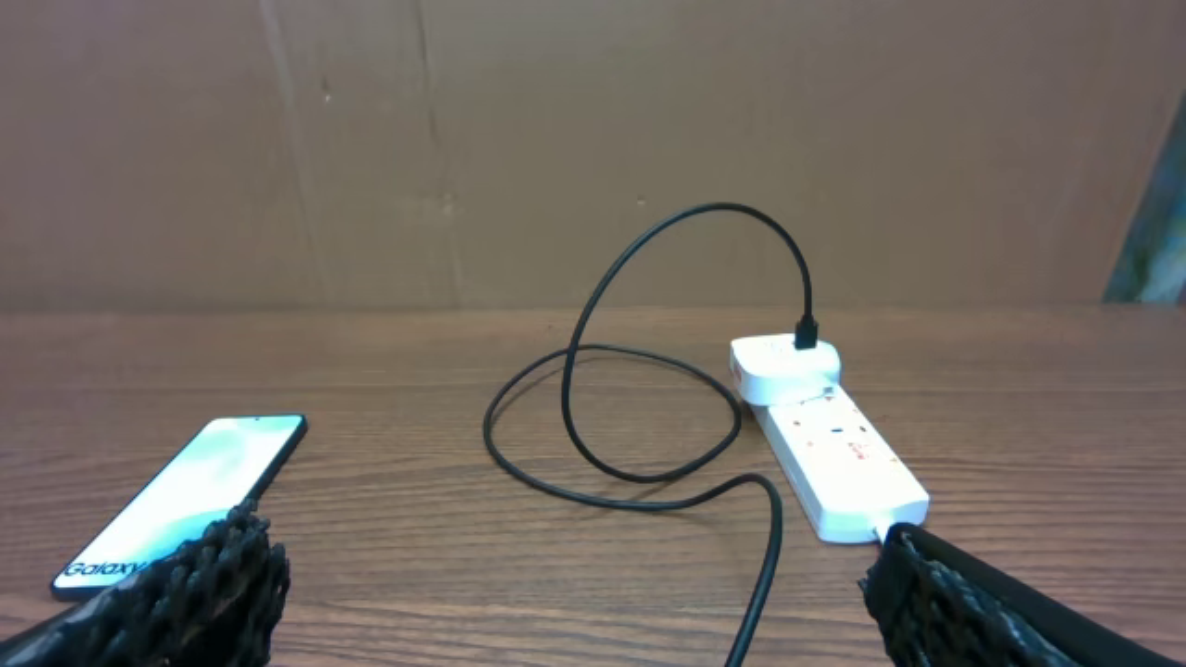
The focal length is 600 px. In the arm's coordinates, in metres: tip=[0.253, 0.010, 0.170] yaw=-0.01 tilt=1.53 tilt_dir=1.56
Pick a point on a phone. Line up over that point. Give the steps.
Phone: pixel (225, 465)
Where the gripper would land: below the picture
Error right in the picture ≈ -0.250 m
Error up in the picture ≈ 0.249 m
Picture right, in the arm's axes = (cos(yaw), sin(yaw)) = (cos(-0.01), sin(-0.01)) = (1.000, -0.010)
Picture up, in the arm's axes = (-sin(yaw), cos(yaw)) = (0.010, 1.000)
Move = error right × picture right + error up × picture up = -0.250 × (1.000, -0.010) + 0.249 × (0.010, 1.000) = (-0.248, 0.252) m
Target = tip + move = (0.253, 0.010) + (-0.248, 0.252) = (0.005, 0.262) m
Distance to move = √((-0.248)² + 0.252²) = 0.354 m
Lined up before the move (within 0.02 m)? 0.354 ≥ 0.02, so no
